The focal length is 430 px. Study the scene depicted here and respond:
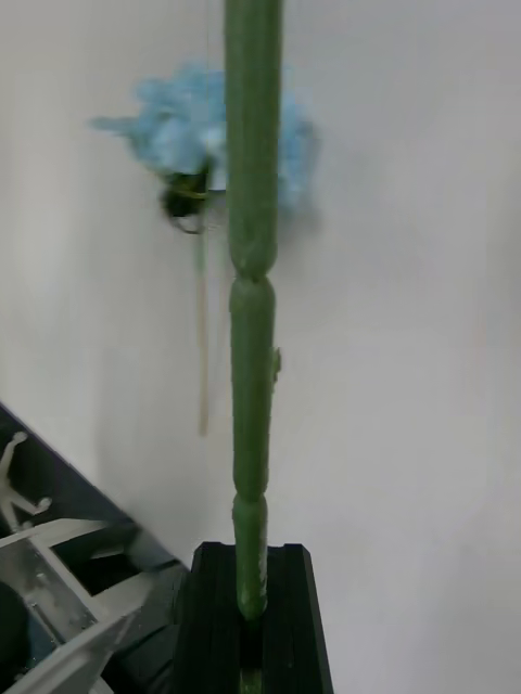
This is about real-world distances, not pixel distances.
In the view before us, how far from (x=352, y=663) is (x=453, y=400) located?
0.264 m

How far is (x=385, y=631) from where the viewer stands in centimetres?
34.2

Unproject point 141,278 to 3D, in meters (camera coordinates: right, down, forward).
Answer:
(-0.113, -0.070, 0.426)

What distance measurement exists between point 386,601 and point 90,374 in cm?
39.3

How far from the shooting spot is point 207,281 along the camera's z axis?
0.375 m

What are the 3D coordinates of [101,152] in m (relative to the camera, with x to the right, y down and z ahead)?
(-0.152, -0.195, 0.421)

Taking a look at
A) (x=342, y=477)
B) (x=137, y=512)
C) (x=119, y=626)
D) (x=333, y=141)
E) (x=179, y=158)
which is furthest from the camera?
(x=137, y=512)

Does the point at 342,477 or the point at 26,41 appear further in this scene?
the point at 26,41

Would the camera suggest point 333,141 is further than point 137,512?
No

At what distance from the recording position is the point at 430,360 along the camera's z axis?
0.278m

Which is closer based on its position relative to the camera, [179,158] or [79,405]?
[179,158]

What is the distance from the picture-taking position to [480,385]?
26.3cm

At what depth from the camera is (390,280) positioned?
0.282 metres

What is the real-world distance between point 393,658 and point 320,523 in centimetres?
12.1

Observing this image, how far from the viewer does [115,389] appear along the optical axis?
0.493m

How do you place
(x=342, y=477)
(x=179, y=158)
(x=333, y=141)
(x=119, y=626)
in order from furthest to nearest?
1. (x=119, y=626)
2. (x=342, y=477)
3. (x=333, y=141)
4. (x=179, y=158)

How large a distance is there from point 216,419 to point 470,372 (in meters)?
0.228

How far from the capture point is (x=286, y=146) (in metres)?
0.276

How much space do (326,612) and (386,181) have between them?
14.06 inches

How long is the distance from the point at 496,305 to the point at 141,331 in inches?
12.75

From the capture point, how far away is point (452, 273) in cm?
25.9

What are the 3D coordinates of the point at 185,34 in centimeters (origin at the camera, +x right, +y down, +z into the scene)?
(-5.5, -25.0, 33.5)

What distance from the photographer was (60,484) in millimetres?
2203
